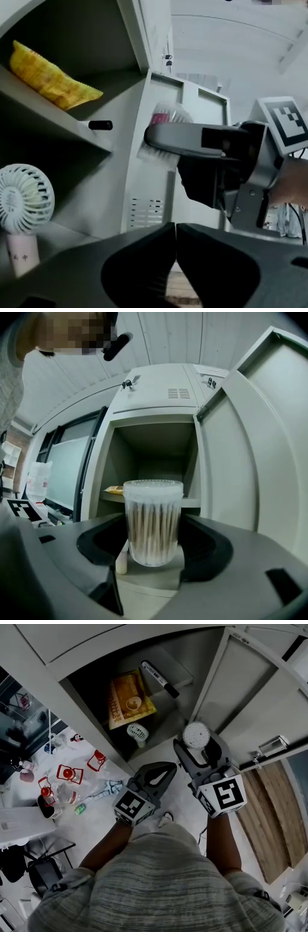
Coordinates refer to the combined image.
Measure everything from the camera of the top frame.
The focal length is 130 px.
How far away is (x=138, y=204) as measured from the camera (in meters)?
0.262

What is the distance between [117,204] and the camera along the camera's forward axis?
0.870 ft

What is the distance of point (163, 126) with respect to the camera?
12.5 centimetres

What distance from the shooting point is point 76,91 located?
0.434ft

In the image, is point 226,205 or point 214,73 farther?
point 214,73

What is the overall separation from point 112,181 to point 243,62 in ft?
7.248

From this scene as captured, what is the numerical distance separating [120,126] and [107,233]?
0.801 ft

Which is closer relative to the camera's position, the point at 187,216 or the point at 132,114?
the point at 187,216

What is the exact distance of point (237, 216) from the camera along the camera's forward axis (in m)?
0.103

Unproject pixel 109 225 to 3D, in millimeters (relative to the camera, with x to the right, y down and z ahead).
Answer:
(-102, 155, 258)

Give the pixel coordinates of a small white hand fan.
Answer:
(20, 201)

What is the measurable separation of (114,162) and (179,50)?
6.635ft

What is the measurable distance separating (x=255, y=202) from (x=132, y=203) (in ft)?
0.739

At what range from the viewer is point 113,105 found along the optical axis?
0.328m

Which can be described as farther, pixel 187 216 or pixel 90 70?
pixel 90 70

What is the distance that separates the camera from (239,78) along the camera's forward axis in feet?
5.173

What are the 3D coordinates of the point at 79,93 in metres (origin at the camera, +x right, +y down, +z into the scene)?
(-0.087, -0.069, 0.136)

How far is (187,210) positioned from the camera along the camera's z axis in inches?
10.43
